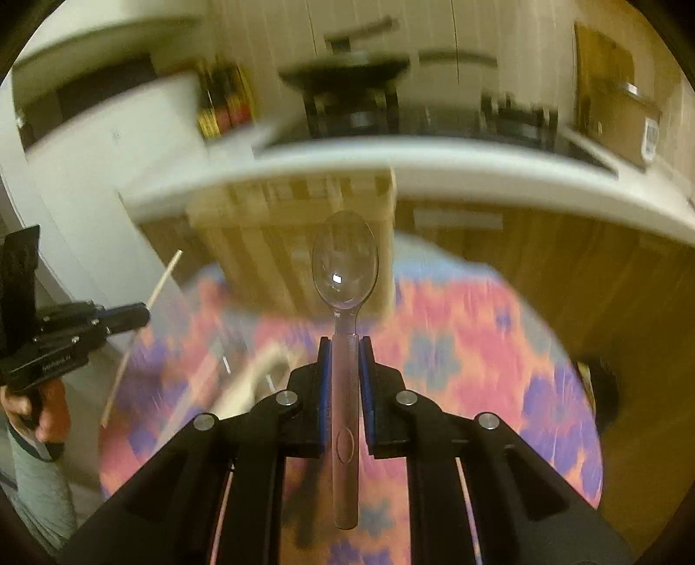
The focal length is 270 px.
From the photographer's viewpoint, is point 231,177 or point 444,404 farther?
point 231,177

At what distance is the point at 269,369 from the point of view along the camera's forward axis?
0.26 m

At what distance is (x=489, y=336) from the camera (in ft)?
0.84

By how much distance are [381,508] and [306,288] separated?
0.22m

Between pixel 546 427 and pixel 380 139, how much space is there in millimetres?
452

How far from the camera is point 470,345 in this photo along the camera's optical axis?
0.827 feet

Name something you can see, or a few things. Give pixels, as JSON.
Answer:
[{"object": "clear plastic spoon", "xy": [345, 265]}]

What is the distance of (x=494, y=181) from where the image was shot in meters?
0.30

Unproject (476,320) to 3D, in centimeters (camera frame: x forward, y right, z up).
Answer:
(27.0, 14.5, -4.2)

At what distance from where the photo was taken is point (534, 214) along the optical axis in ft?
1.11

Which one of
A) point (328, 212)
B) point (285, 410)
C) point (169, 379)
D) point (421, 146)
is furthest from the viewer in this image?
point (421, 146)

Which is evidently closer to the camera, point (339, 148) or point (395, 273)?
point (395, 273)

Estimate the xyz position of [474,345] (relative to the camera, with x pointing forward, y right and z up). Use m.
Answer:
(0.252, 0.133, -0.065)

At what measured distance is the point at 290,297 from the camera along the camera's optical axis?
0.900 feet

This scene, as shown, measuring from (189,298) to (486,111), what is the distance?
28.50 inches

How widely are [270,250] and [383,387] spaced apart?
0.17 metres

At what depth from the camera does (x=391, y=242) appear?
0.20 m

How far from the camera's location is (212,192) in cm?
24.1
